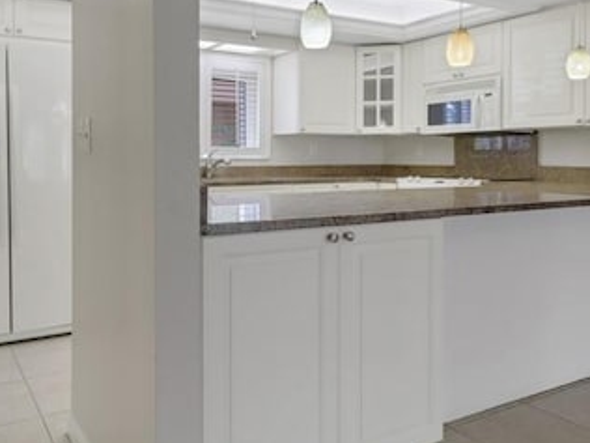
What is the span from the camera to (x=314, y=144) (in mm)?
5540

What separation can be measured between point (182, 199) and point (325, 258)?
543mm

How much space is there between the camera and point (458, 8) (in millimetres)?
4409

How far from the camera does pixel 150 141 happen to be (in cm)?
145

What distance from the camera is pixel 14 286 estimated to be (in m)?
3.35

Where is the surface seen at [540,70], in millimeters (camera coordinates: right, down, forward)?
(1702, -1064, 4113)

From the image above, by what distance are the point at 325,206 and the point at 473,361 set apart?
1.01 metres

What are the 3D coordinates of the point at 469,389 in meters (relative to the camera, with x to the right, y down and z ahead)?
(0.73, 0.70, 2.58)

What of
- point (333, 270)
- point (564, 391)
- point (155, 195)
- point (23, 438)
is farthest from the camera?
point (564, 391)

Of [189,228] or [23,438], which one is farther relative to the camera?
[23,438]

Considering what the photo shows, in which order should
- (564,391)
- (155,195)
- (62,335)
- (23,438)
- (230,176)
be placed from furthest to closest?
(230,176) > (62,335) > (564,391) > (23,438) > (155,195)

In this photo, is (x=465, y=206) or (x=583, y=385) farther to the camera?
(x=583, y=385)

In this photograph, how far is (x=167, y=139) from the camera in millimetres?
1442

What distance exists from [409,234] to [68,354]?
222cm

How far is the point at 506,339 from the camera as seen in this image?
105 inches

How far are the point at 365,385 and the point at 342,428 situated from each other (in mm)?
152

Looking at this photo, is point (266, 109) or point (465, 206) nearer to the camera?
point (465, 206)

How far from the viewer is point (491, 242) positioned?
2.55m

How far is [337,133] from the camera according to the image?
5210 millimetres

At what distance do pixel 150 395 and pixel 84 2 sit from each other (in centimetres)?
137

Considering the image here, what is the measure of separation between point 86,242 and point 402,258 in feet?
3.64

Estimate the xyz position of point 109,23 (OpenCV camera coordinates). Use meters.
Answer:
(-0.58, -0.62, 1.75)

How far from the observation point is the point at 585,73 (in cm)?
317
